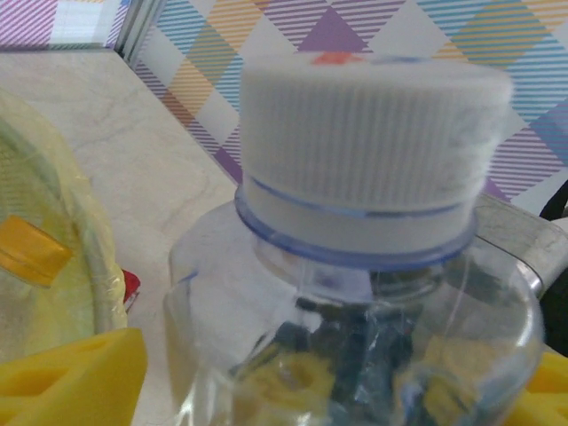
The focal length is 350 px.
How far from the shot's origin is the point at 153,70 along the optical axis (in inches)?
29.91

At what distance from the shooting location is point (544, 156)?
0.531m

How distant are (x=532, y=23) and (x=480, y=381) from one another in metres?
0.589

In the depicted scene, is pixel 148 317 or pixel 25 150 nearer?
pixel 25 150

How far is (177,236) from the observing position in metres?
0.543

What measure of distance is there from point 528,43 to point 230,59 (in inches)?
19.29

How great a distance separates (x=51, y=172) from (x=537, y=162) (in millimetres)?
637

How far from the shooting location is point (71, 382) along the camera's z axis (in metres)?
0.064

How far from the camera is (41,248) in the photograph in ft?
0.477

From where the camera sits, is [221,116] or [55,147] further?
[221,116]

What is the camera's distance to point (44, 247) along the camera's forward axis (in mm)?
146

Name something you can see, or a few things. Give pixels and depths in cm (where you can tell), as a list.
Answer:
- white cap (373, 151)
- yellow-green bag (44, 222): 16.4 cm

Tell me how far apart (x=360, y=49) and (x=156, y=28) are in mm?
427

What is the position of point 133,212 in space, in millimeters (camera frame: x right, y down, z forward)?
(-216, -2, 517)

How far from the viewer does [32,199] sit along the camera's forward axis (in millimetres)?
168

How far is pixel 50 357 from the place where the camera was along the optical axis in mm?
73

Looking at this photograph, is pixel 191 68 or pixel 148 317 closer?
pixel 148 317

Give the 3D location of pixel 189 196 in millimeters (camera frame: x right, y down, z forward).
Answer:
(-155, -30, 605)
